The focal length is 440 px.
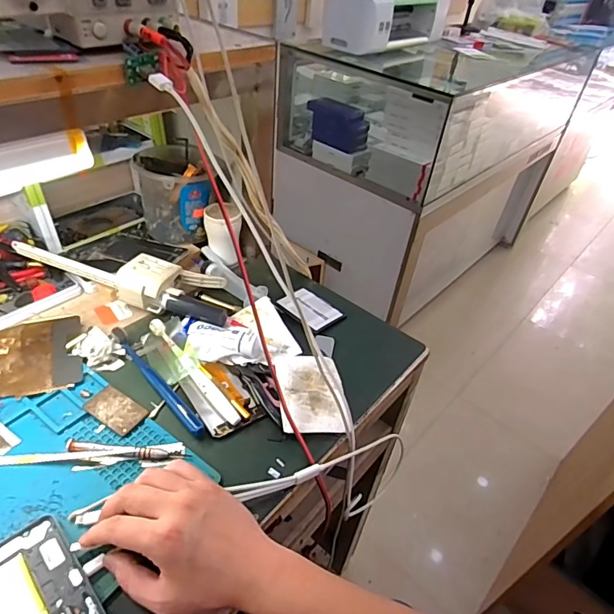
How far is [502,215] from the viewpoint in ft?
7.446

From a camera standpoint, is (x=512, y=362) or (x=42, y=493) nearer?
(x=42, y=493)

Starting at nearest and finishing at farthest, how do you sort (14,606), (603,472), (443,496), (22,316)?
(14,606) → (22,316) → (603,472) → (443,496)

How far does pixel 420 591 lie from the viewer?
1.113 meters

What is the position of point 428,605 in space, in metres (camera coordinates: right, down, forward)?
(0.301, 0.739, 1.089)

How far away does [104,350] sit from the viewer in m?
0.526

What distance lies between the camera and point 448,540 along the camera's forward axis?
49.95 inches

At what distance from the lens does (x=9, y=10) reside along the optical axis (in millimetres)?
358

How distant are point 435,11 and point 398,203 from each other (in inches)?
23.80

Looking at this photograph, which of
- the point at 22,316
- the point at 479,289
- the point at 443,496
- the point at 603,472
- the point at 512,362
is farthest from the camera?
the point at 479,289

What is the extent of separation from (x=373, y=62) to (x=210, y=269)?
0.927 meters

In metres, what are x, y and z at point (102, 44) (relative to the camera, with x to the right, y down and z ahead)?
(-0.189, -0.244, 0.416)

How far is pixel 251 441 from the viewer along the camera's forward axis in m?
0.461

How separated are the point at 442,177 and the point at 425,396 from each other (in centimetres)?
81.7

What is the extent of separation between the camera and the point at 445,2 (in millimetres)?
1337

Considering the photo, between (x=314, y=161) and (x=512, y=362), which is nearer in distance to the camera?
(x=314, y=161)

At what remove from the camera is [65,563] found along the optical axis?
1.158 ft

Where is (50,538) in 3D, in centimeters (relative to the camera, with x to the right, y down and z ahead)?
(-21.2, 19.1, 36.7)

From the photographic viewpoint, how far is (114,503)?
353 millimetres

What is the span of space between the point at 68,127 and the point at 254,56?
0.231 m

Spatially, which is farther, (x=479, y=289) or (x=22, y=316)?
(x=479, y=289)

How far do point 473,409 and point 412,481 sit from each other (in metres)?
0.311

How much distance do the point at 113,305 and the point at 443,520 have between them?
1176mm
